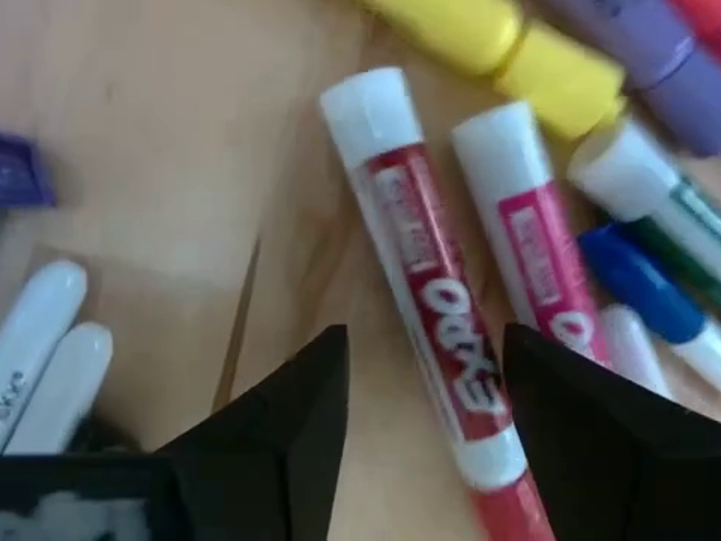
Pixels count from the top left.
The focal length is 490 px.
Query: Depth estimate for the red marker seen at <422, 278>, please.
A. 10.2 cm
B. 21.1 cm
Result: A
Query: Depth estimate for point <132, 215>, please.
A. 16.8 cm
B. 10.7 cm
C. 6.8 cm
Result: B
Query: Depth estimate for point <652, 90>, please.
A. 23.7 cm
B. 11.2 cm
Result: B
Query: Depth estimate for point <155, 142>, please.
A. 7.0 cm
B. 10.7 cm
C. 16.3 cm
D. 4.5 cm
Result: B
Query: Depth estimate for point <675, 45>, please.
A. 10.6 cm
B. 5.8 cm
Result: A
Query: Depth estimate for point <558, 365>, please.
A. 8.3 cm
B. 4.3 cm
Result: A
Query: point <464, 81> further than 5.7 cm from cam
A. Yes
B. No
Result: A
